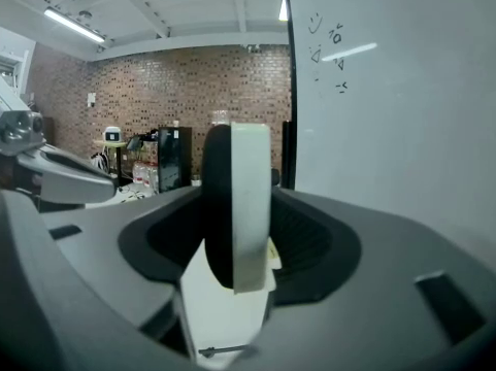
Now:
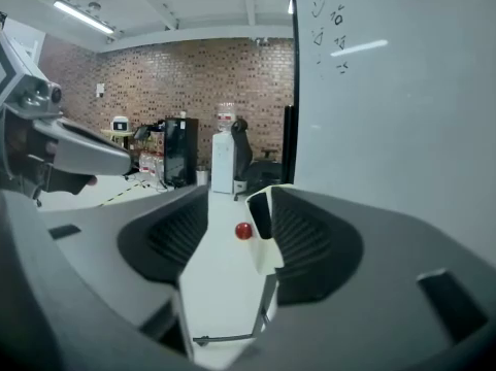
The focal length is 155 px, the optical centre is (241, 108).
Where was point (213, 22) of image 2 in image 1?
[205, 29]
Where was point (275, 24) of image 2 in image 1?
[267, 30]
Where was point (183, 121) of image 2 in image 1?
[176, 130]
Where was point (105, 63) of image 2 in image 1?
[96, 72]
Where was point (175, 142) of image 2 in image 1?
[169, 151]
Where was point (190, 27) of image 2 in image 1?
[181, 35]
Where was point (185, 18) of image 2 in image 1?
[176, 26]
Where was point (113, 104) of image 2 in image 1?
[105, 114]
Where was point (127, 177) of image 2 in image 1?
[121, 189]
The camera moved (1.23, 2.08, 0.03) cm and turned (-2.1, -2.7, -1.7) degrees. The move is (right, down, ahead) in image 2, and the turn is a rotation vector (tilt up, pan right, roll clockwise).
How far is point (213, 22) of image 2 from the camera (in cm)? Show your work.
Match in image 1: (205, 29)
Lens distortion: too large to triangulate
Depth by eye ≈ 269.5 cm
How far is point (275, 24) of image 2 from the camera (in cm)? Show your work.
Match in image 1: (267, 30)
Lens distortion: too large to triangulate
Depth by eye ≈ 252.6 cm
